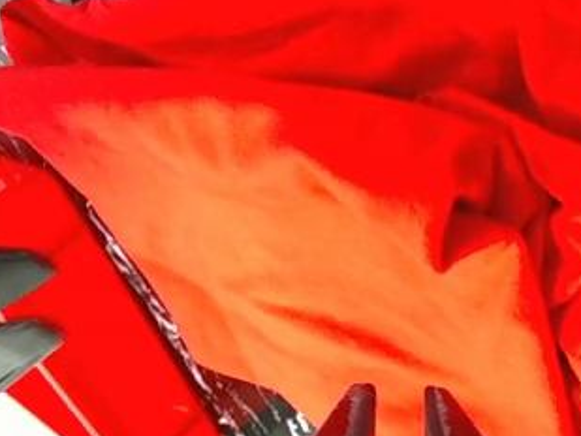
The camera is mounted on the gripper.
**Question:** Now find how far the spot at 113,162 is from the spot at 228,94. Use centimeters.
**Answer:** Approx. 9.1 cm.

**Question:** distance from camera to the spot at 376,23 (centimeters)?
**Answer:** Approx. 19.1 cm.

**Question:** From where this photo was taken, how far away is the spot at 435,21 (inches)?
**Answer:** Approx. 6.9 in.

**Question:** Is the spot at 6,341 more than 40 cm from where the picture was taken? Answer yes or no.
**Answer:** No.

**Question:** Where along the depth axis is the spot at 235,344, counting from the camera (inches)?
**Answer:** Approx. 14.2 in.

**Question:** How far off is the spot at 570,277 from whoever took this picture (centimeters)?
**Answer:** Approx. 17.7 cm.

